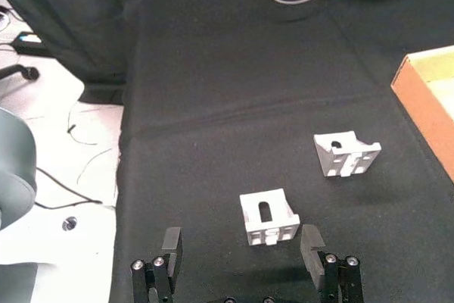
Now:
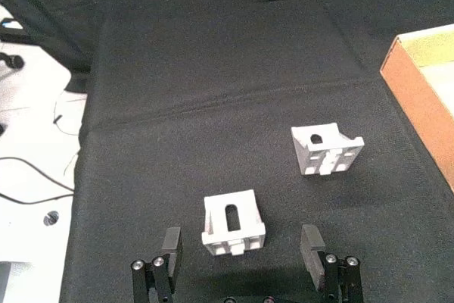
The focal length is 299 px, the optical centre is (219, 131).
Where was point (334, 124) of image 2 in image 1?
[352, 132]
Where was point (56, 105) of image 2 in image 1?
[70, 115]
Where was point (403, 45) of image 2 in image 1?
[412, 63]
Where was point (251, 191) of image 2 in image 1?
[281, 189]
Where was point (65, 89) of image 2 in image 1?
[78, 100]
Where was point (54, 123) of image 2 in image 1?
[68, 132]
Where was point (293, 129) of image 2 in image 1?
[315, 136]
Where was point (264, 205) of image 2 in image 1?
[291, 202]
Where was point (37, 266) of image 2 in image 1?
[62, 267]
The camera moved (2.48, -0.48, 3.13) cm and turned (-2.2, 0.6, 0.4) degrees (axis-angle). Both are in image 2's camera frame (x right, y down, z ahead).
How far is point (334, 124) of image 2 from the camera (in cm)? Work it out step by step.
Match in image 1: (352, 132)
Lens distortion: small
Corrected for the turn = (352, 132) rotated by (2.2, -0.6, -0.4) degrees = (348, 120)
Parallax in x = 348 - 334 = 14 px
Pixels from centre = 348 - 219 = 129 px
Depth = (focal length * move right - pixels from centre * move ahead) / parallax = (299 * 2.48 - 129 * 3.13) / 14 = (741.52 - 403.77) / 14 = 337.75 / 14 = 24.1 cm
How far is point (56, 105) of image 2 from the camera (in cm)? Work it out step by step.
Match in image 1: (70, 115)
Lens distortion: small
Corrected for the turn = (70, 115) rotated by (2.2, -0.6, -0.4) degrees = (66, 104)
Parallax in x = 66 - 56 = 10 px
Pixels from centre = 66 - 219 = -153 px
Depth = (focal length * move right - pixels from centre * move ahead) / parallax = (299 * 2.48 - (-153) * 3.13) / 10 = (741.52 - (-478.89)) / 10 = 1220.41 / 10 = 122.0 cm
